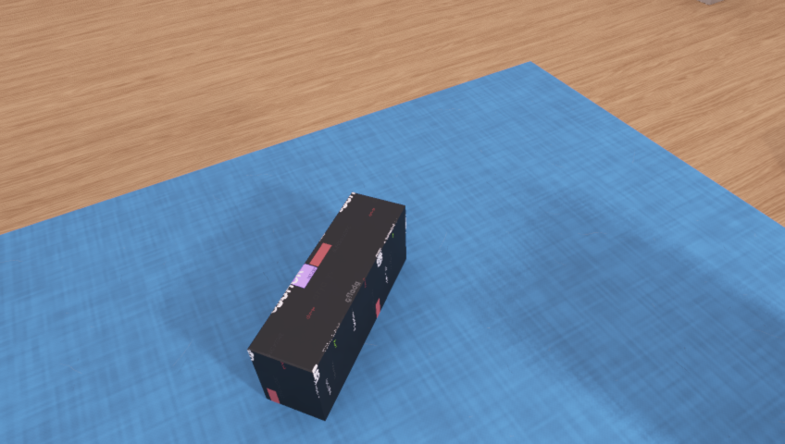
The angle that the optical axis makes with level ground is 45 degrees.
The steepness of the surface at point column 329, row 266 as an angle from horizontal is 0 degrees.
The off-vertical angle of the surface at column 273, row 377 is 0 degrees.
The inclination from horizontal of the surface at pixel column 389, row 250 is 90 degrees.
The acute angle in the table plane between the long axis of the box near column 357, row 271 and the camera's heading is 23 degrees.
